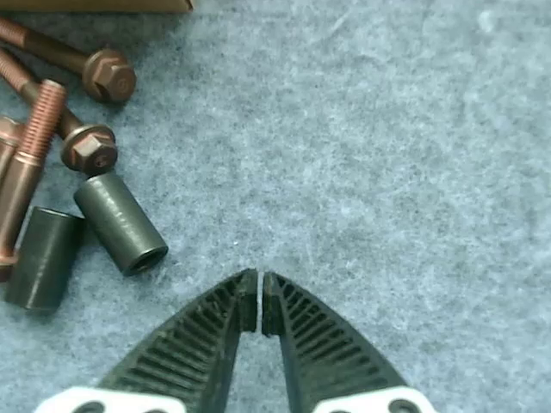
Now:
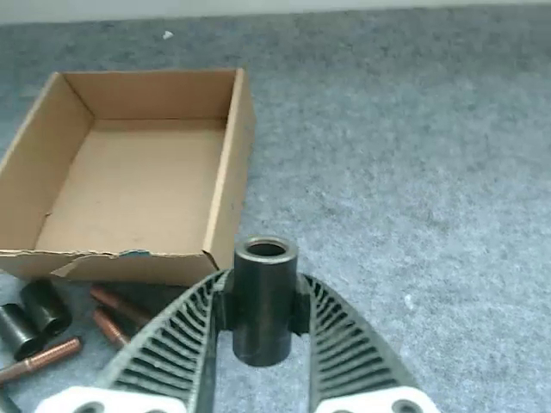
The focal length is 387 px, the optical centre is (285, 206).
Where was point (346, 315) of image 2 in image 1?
on the gripper
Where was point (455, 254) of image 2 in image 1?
out of view
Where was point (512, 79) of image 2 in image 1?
out of view
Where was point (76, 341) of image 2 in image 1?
out of view
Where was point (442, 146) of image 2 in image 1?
out of view
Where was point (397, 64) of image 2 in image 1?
out of view
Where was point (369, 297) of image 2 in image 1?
[422, 20]
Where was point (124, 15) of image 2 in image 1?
out of view
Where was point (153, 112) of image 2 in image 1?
out of view
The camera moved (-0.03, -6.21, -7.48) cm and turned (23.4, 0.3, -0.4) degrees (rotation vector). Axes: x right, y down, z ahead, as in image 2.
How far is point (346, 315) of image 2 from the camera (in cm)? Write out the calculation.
Match in image 1: it moves with the camera, so can't triangulate
Depth ≈ 10.3 cm
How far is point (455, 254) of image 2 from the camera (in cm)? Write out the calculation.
Match in image 1: out of view, so can't triangulate
Depth ≈ 25.2 cm
